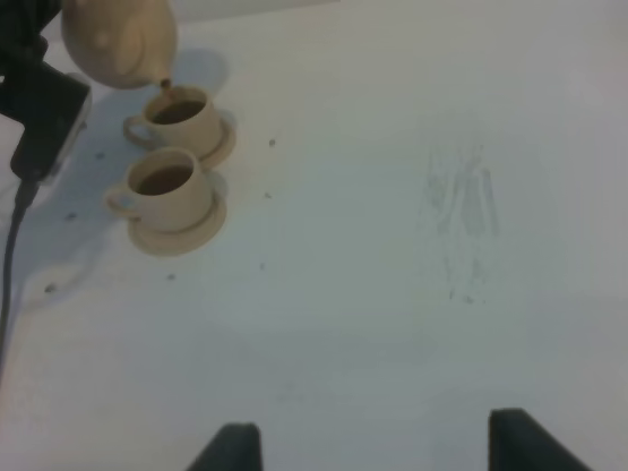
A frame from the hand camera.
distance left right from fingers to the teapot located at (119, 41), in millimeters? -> 158 mm to the left
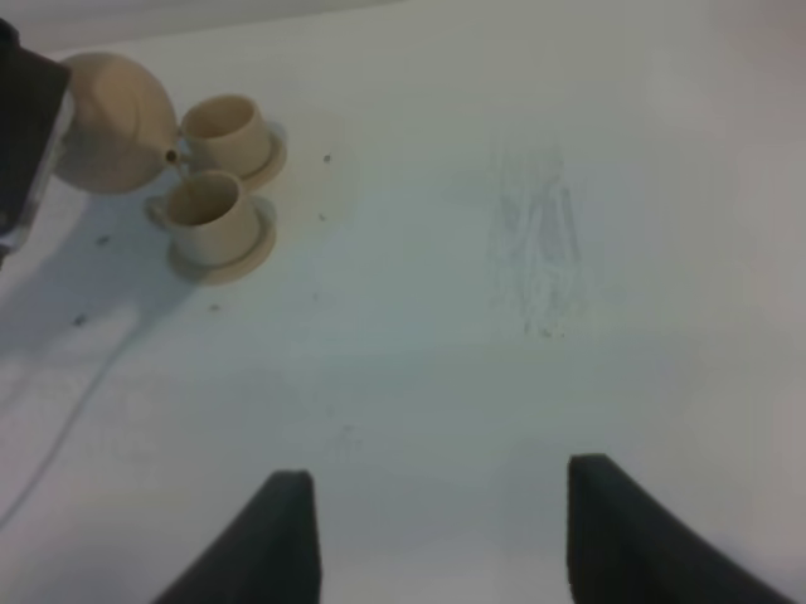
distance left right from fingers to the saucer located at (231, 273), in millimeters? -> 120 mm to the left
